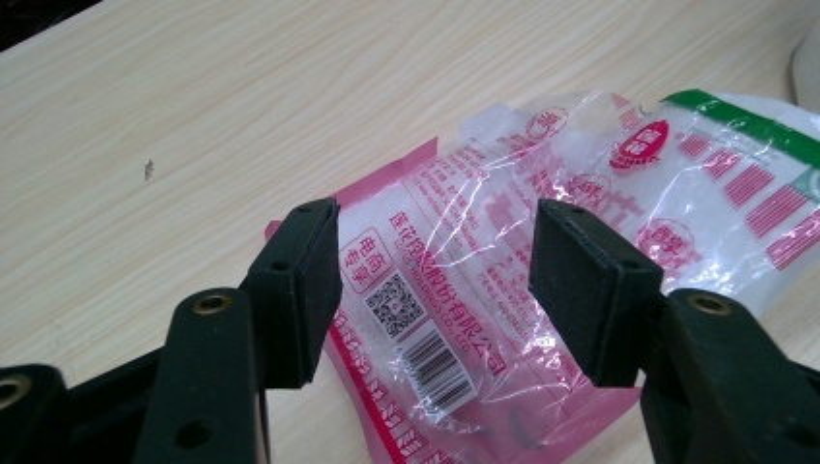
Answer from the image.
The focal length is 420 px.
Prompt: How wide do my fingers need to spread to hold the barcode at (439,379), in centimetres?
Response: I'd say 2.3 cm.

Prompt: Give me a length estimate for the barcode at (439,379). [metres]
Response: around 0.034 m

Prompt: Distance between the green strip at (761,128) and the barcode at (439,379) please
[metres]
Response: Roughly 0.167 m in a straight line.

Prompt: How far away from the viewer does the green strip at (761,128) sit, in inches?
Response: Roughly 6.7 in from the viewpoint.

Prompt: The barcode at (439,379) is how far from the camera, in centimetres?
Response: Roughly 17.1 cm from the viewpoint.

